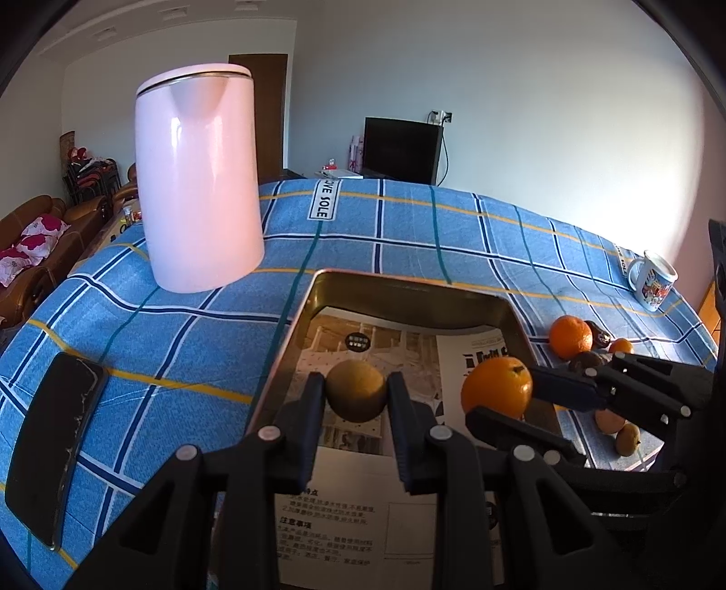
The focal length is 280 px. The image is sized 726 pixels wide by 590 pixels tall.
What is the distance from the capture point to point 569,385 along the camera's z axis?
0.330 ft

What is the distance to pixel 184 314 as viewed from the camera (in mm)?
208

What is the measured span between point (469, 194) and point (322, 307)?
1.087ft

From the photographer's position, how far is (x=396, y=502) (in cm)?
11.6

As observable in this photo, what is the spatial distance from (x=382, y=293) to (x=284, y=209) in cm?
22.6

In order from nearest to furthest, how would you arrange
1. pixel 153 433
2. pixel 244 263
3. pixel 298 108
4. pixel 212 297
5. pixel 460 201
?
pixel 153 433, pixel 212 297, pixel 244 263, pixel 460 201, pixel 298 108

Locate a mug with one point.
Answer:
[654, 282]

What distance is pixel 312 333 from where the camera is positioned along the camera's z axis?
20.4 cm

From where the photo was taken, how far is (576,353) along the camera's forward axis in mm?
185

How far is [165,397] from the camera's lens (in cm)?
14.4

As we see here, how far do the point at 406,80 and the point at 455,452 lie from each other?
2.218 metres

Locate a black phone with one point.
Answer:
(49,454)

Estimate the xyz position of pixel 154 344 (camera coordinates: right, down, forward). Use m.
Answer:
(-0.160, 0.027, 0.178)

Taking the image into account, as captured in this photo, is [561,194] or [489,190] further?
[489,190]

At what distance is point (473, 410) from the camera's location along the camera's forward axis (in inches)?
4.38

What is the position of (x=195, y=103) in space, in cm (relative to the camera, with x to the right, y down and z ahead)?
(-12.4, -16.1, 14.3)

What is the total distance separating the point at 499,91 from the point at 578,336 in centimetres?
153.2

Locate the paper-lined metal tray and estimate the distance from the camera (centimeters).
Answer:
[408, 290], 20.1 centimeters

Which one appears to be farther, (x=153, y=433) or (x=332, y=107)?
(x=332, y=107)

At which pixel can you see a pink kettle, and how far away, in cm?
[199, 181], 18.9 cm

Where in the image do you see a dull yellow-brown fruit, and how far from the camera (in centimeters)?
(356, 396), 10.3 centimeters

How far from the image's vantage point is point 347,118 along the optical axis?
7.226 feet
